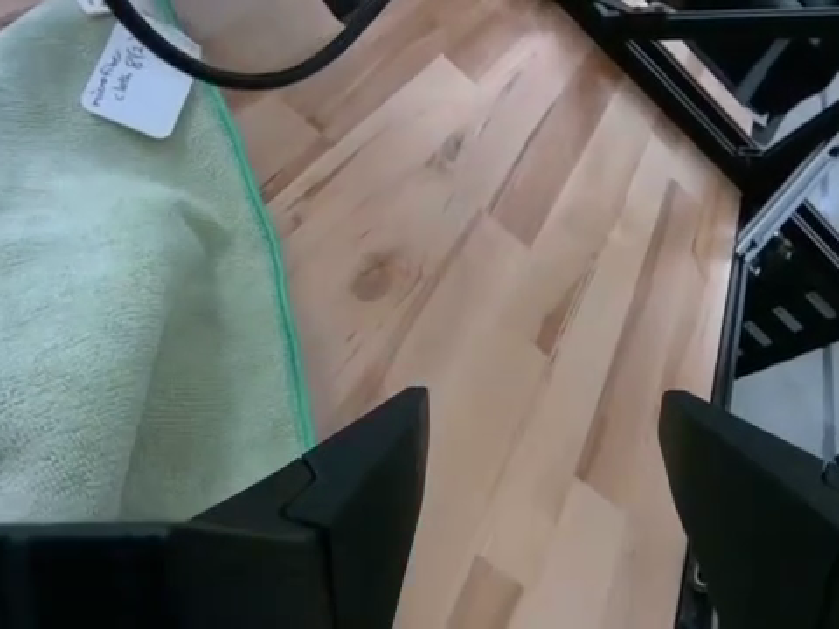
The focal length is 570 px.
> Tell me how much farther the gripper must advance to line up with the white label located at [137, 89]. [millimetres]
199
> What is the remaining forward travel for the fingers to reach the light green towel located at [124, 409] in millimetres?
97
> For the white label located at [137, 89], give the up-or-down offset from the gripper's boresight in the wrist image. [millimetres] Count up as positive.
+68
> In this wrist-cam shot, is the white label located at [137, 89] right of the fingers? (yes/no)
no
